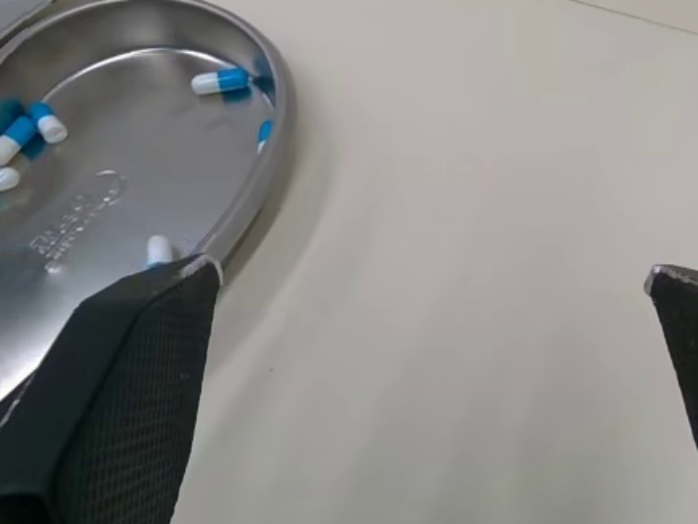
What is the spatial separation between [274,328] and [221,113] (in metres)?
0.09

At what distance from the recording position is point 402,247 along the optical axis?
0.19 m

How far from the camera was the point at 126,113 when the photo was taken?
0.759 ft

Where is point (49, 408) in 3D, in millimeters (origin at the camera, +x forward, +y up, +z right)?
(63, -14, -29)

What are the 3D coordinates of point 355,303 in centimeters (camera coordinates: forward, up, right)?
(18.5, -1.2, 0.2)

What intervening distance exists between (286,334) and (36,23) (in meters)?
0.15

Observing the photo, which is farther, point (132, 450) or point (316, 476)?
point (316, 476)

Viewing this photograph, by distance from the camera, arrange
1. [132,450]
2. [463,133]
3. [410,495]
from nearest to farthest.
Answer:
[132,450] < [410,495] < [463,133]

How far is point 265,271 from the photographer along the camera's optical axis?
193 mm

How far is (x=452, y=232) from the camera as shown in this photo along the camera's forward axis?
0.20 metres

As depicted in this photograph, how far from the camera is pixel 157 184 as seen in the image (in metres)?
0.21

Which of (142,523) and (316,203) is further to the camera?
(316,203)

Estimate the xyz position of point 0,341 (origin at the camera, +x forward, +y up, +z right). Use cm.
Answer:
(18.6, -2.2, -9.9)

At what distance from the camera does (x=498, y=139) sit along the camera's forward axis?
21.7 cm

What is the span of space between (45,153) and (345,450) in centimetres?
14.8

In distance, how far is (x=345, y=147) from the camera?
0.22 metres

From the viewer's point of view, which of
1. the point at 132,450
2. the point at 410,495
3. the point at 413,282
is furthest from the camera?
the point at 413,282

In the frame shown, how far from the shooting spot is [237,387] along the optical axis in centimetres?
17.3

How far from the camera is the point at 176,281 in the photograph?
86 millimetres

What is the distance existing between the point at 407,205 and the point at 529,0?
13.3 cm

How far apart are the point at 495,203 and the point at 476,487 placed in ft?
0.29

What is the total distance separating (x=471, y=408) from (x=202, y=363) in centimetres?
9.3

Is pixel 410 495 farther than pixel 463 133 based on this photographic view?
No
